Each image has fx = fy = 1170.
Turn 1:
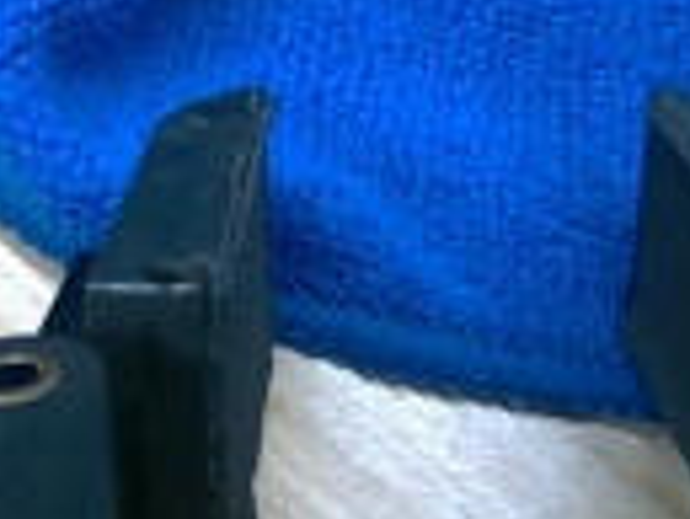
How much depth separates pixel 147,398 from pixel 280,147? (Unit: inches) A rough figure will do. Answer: 1 inch
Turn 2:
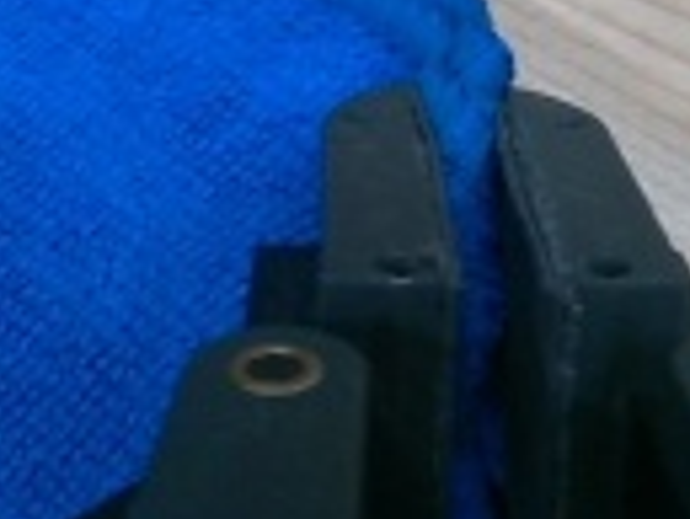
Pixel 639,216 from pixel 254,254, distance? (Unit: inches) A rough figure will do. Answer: 1 inch
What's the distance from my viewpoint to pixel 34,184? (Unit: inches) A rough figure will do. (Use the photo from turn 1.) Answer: 4 inches
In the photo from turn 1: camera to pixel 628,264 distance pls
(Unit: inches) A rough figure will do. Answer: 4 inches
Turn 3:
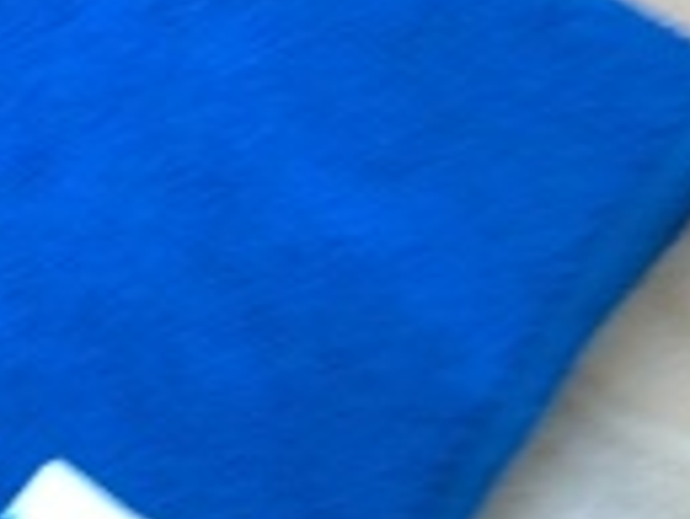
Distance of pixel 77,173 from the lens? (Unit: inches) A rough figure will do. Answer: 6 inches
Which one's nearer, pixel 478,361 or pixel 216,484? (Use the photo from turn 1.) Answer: pixel 216,484
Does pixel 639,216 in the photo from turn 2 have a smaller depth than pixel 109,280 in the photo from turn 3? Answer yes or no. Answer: yes
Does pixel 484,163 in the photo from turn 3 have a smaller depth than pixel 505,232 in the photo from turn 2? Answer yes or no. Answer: no
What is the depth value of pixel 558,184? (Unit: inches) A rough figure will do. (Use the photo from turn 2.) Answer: 3 inches
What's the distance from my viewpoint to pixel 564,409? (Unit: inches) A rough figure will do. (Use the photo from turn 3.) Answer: 6 inches
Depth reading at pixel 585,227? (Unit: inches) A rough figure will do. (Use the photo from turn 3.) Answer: 5 inches
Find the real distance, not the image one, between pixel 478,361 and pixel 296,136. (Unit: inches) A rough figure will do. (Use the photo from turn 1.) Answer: 1 inch
